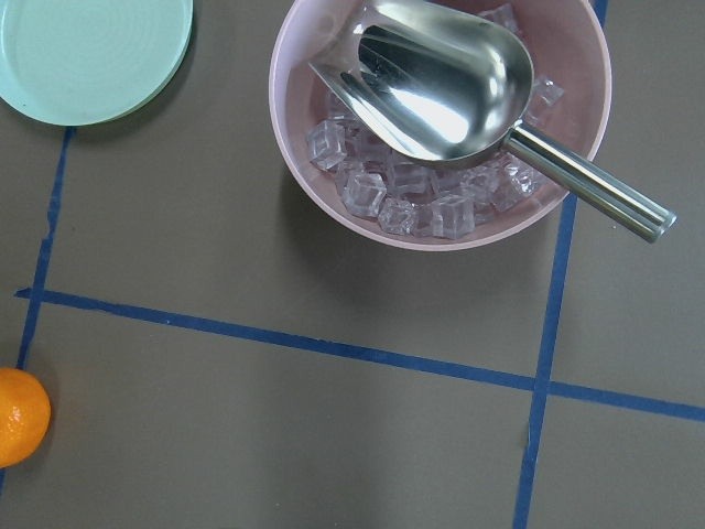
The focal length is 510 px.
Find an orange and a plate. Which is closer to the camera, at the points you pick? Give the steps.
Orange: pixel (25, 408), depth: about 37.0 cm
Plate: pixel (82, 61), depth: about 41.8 cm
Compare the depths: 37.0 < 41.8
Closer to the camera: orange
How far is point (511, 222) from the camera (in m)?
0.30
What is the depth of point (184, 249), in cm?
40.5
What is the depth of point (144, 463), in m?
0.40
